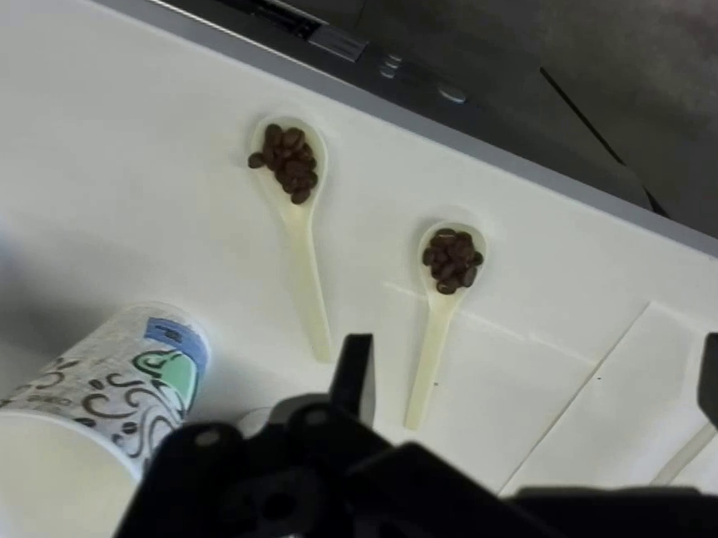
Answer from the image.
Tell me the distance between the camera and the folded white napkin at [622, 407]. ~0.351 m
Range to the similar spoon at [302, 248]? ~0.325 m
Estimate how far from the lens the pale spoon at [435, 340] is. ~0.347 m
